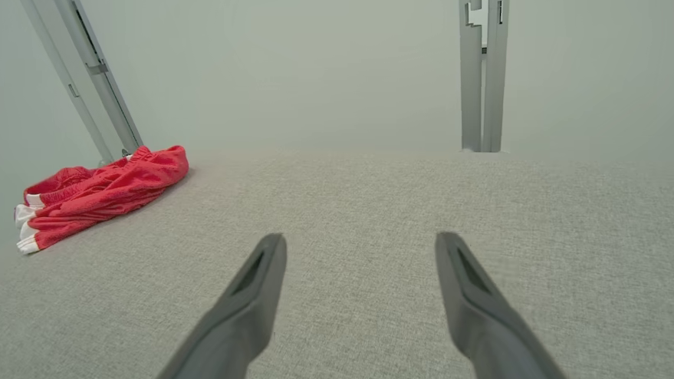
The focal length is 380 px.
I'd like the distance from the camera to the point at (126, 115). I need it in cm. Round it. roughly 121 centimeters
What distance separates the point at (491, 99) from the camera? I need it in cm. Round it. roughly 70 centimeters
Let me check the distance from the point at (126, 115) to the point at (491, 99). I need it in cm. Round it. roughly 107 centimeters
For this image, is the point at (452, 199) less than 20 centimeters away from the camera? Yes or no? no
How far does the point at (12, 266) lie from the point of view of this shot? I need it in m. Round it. roughly 0.42 meters
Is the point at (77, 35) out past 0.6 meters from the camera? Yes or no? yes
